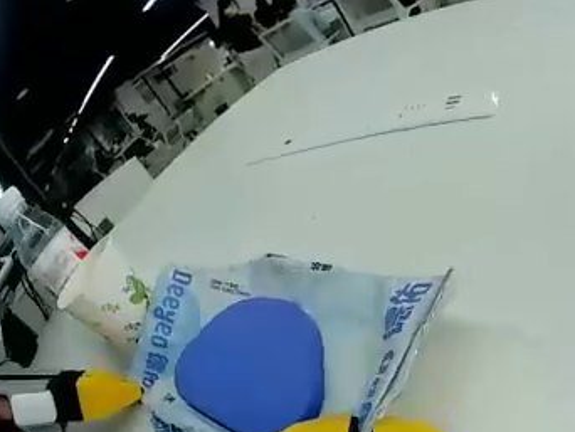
(1) Quick one: depth of the surface at (231, 224)?
Solution: 33.6 cm
(2) farther from camera: the surface at (278, 64) than the surface at (273, 431)? Reply YES or NO.
Solution: YES
(3) how far away is the surface at (101, 89) from the camera in this shot
Solution: 456.3 cm
